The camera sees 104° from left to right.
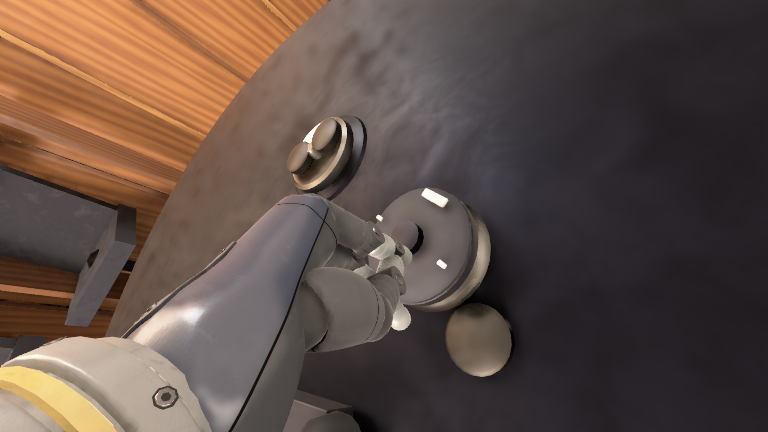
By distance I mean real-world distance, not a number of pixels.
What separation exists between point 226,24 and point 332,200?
70.44 inches

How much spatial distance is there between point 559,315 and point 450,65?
0.950 feet

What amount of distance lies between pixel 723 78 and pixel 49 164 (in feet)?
7.414

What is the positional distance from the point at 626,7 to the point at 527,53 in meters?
0.076

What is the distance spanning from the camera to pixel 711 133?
18.6cm

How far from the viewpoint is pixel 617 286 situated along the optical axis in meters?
0.188

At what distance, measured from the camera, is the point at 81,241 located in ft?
5.074

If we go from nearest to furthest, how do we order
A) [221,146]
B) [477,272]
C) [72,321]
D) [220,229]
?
1. [477,272]
2. [220,229]
3. [221,146]
4. [72,321]

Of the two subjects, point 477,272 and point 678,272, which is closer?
point 678,272

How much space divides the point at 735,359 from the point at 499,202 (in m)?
0.154

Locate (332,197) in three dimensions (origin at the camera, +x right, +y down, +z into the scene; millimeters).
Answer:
(-69, -25, 405)

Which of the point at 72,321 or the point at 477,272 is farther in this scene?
the point at 72,321

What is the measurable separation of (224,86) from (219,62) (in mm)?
126

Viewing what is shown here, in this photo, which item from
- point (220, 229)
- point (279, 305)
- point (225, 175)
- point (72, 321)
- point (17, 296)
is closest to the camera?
point (279, 305)

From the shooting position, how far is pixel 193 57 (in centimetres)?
162.8

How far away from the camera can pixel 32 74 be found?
1336mm

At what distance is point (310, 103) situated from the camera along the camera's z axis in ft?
1.826

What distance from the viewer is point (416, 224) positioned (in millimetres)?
247

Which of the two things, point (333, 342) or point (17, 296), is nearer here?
point (333, 342)

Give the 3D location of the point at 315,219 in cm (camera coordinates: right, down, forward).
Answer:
(-2.8, 0.1, 12.3)

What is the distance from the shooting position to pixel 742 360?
0.148m

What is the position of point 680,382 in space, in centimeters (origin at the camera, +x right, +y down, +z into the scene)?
(15.4, 8.7, 15.8)

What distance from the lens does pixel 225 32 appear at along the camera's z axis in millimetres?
1662
